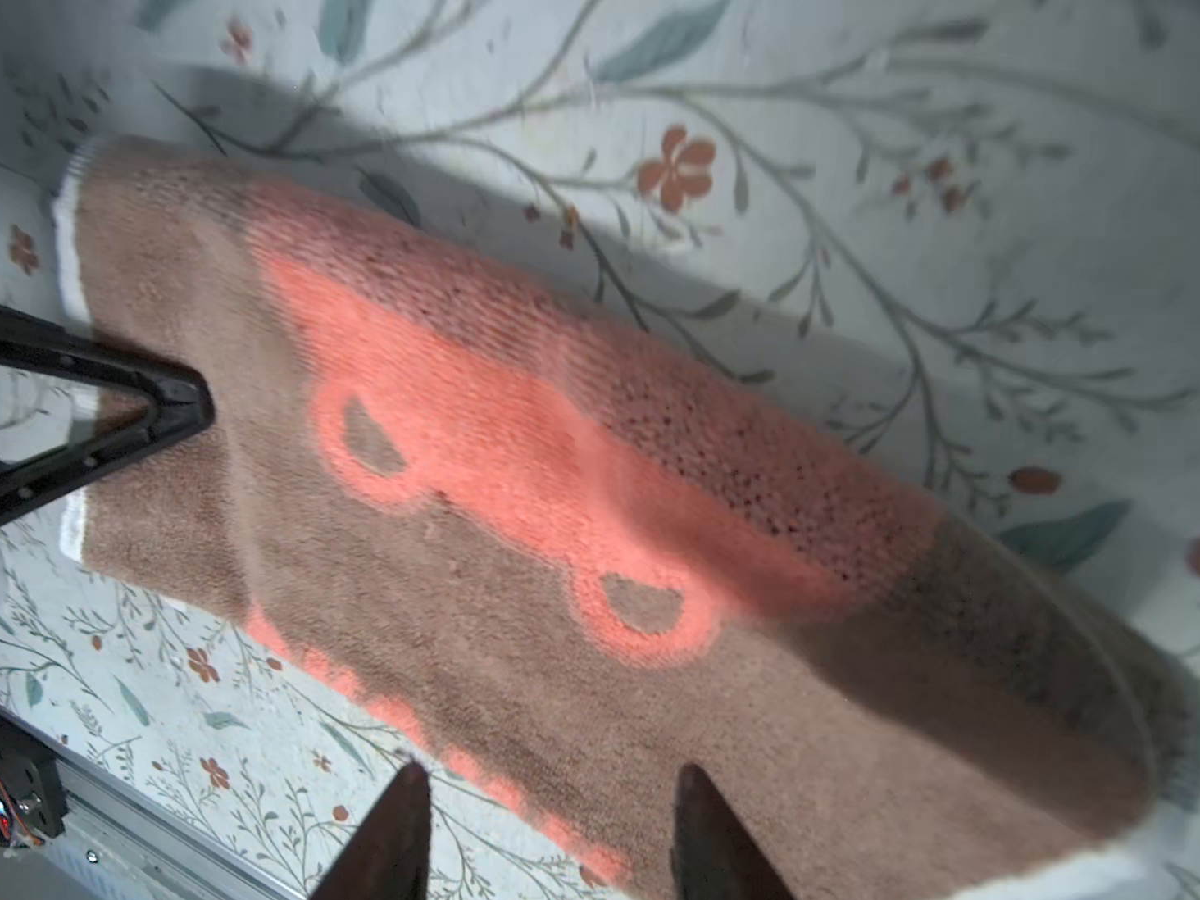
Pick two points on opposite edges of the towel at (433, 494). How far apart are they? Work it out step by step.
True span ≈ 28.4 cm
Endpoints: (61, 279), (1108, 886)
Span in pixels = √((1108 - 61)² + (886 - 279)²) = 1210 px
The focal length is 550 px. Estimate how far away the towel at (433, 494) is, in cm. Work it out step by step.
Distance from the camera = focal length · true span / span in pixels = 550 · 28.4 / 1210 = 12.9 cm
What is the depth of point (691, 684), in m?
0.141
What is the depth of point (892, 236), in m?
0.108
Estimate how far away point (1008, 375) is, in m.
0.108
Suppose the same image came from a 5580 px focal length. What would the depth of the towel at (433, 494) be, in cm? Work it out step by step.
Distance from the camera = focal length · true span / span in pixels = 5580 · 28.4 / 1210 = 131.0 cm
